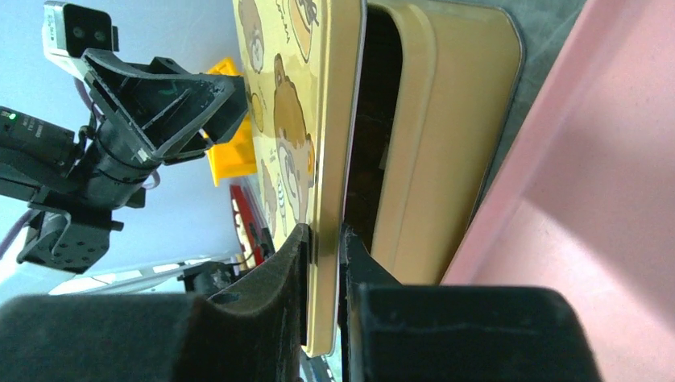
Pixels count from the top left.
[request] How far from the camera would you say the spot at pixel [191, 115] is?
[reply] 27.1 centimeters
[request] depth from camera for the spot at pixel [486, 164]
[reply] 15.7 centimeters
[request] distance from camera to the spot at pixel [195, 168]?
[reply] 73.9 centimeters
[request] The spot at pixel [626, 89] or the spot at pixel [500, 199], farther from camera?
[reply] The spot at pixel [500, 199]
[request] whats closer to the camera the spot at pixel [143, 262] or the spot at pixel [413, 114]
[reply] The spot at pixel [413, 114]
